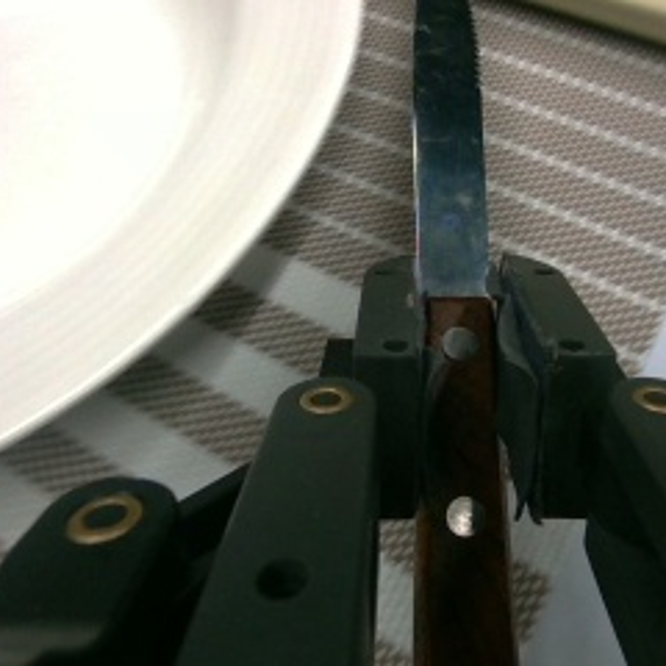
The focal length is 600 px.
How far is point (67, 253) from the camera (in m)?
0.134
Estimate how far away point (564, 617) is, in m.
0.105
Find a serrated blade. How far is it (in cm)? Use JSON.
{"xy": [445, 120], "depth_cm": 10.8}
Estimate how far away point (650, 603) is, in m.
0.064
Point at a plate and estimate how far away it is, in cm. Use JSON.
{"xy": [79, 137], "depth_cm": 14.7}
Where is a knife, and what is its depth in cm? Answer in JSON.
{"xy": [462, 528], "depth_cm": 8.7}
